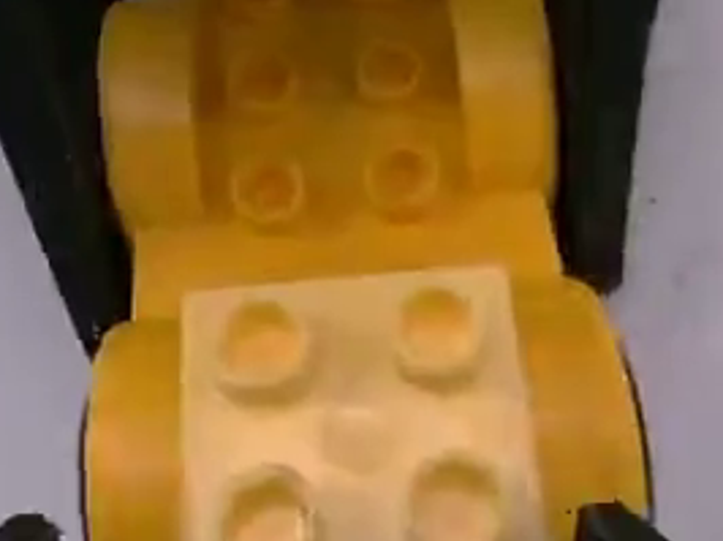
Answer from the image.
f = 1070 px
(1) Depth of pixel [338, 72] from the viewer?
Solution: 13.3 cm
(2) What's the depth to pixel [555, 460]?
Solution: 10.5 cm
(3) How much is the distance from pixel [604, 207] to pixel [69, 20]?
Solution: 6.8 cm
(4) How do pixel [371, 131] and pixel [523, 379] compare, which is closer to the camera?
Solution: Pixel [523, 379]
(5) does pixel [69, 20] exceed 20 cm in distance from the camera
Solution: No
(6) How far off is pixel [604, 207] from whoever took this picture?
Solution: 13.2 cm
(7) distance camera pixel [44, 39]
Solution: 11.4 cm
